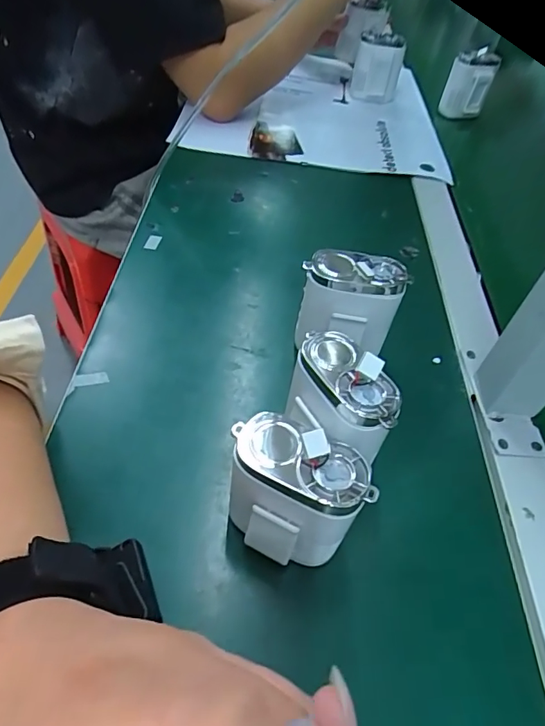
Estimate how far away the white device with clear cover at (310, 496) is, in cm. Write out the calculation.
Endpoints: (282, 415), (282, 566)
Actual size ≈ 8.0 cm
Size in the image = 566 - 415 = 151 px
Focal length ≈ 480 px
Distance = focal length × actual size / size in the image = 480 × 8.0 / 151 = 25.4 cm
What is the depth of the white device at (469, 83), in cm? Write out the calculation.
Endpoints: (486, 46), (454, 120)
Actual size ≈ 11.4 cm
Size in the image = √((486 - 454)² + (120 - 46)²) = 81 px
Distance = focal length × actual size / size in the image = 480 × 11.4 / 81 = 67.6 cm
